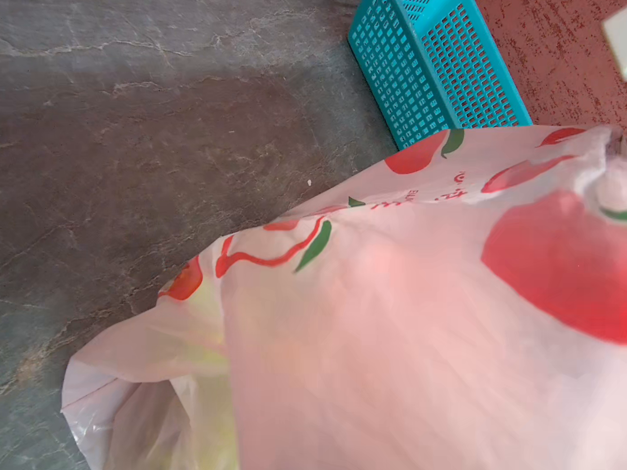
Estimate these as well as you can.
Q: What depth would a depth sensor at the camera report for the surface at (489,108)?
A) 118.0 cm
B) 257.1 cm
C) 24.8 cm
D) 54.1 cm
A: D
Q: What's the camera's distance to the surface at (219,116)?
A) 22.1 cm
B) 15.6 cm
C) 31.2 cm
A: C
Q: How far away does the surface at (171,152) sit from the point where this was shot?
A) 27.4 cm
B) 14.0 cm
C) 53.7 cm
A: A
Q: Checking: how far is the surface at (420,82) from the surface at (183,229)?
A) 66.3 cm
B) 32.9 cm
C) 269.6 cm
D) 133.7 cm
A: B
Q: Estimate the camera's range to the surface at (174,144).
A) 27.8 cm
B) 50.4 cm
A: A
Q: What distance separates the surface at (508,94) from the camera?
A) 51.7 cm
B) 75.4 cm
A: A
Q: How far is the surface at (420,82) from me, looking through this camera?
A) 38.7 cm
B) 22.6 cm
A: A
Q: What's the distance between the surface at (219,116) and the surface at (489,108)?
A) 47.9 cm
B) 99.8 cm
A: A
